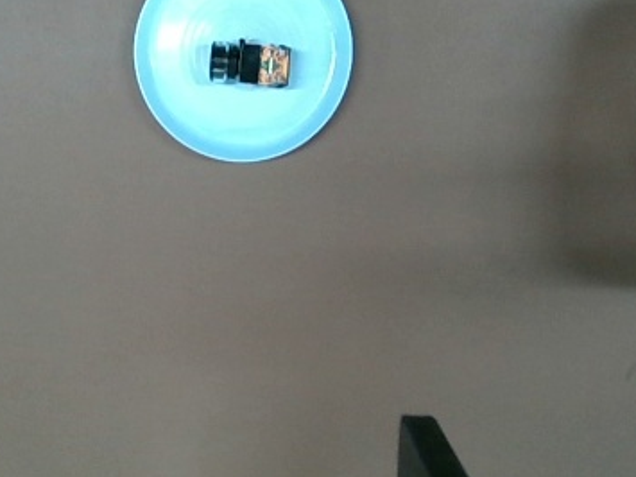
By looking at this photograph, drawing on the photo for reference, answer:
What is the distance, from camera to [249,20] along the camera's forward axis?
58.1 cm

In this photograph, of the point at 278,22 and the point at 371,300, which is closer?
the point at 278,22

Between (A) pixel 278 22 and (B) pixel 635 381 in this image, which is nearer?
(A) pixel 278 22

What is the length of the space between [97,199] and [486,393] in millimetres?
400

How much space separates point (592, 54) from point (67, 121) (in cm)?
45.9

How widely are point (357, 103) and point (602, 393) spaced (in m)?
0.350

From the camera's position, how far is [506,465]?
2.264 feet

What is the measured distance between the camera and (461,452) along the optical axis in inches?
26.98

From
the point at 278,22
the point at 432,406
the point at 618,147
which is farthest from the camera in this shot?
the point at 432,406

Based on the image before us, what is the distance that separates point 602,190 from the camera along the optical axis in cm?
63.6

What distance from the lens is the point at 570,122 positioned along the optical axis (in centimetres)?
62.1

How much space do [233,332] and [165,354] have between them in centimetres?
6.8

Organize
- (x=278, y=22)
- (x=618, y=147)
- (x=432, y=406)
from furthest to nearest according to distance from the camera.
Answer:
(x=432, y=406) > (x=618, y=147) > (x=278, y=22)

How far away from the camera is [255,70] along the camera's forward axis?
1.857 feet

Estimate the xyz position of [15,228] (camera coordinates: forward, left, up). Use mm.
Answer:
(616, 280, 9)

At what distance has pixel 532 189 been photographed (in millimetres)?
632

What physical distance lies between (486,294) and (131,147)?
346mm

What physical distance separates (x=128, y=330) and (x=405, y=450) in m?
0.530

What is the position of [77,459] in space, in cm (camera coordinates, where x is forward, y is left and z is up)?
(66.9, 23.5, -21.6)

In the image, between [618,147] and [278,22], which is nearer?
[278,22]

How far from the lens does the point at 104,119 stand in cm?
59.8

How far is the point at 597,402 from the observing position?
0.680m

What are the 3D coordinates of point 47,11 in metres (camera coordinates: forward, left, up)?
(0.574, 0.237, 0.199)
